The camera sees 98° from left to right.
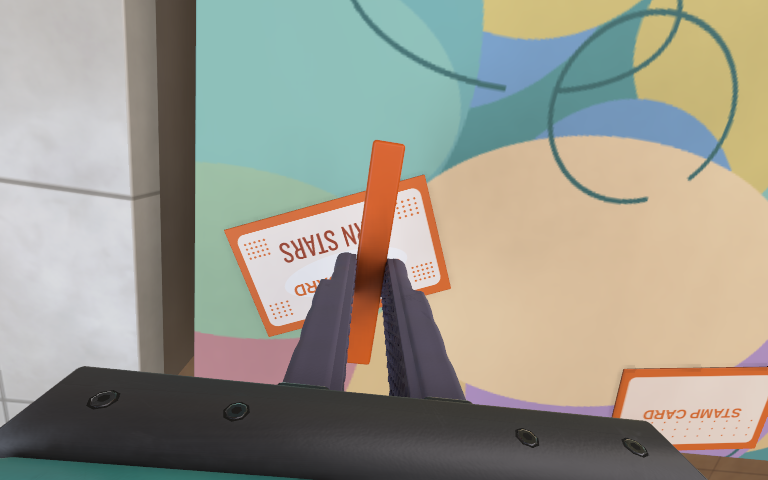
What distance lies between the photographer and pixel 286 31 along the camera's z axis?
253 mm

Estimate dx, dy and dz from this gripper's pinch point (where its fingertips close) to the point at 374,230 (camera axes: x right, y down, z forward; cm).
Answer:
(0.4, -2.6, -1.4)

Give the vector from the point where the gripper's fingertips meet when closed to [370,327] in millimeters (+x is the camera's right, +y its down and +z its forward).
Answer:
(1, 34, 3)

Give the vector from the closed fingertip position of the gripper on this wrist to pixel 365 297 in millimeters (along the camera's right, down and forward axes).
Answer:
(-2, 14, -3)

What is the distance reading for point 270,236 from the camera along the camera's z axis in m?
0.29

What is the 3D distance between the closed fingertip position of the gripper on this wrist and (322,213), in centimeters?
10.4

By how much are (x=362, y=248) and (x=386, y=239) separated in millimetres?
15

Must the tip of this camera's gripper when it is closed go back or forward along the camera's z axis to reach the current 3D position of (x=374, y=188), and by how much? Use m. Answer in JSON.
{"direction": "back", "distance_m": 0.020}

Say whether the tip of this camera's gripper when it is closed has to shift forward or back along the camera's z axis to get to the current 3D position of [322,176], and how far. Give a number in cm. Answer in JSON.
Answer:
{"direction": "forward", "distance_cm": 7.7}

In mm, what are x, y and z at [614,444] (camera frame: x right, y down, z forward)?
(49, 43, 71)

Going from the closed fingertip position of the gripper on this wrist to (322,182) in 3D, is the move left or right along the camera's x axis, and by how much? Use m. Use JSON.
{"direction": "left", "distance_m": 0.043}

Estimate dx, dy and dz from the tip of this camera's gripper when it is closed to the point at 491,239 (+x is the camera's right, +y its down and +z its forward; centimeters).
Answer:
(10.7, -2.1, 9.9)

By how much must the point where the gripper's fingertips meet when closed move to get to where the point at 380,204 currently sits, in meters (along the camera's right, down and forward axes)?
(0.007, -0.041, -0.017)

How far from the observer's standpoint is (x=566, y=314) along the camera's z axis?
33.0 cm

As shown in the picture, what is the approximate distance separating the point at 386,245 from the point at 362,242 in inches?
0.56

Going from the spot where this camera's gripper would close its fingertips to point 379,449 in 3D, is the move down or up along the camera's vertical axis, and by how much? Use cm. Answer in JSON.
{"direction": "down", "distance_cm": 1.7}

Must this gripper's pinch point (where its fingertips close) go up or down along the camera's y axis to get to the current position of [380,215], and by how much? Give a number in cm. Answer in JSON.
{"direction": "up", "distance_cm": 3.5}

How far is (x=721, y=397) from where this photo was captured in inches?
14.35

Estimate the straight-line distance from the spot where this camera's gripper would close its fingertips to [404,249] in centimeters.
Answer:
10.0

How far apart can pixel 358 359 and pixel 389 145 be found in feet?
0.44
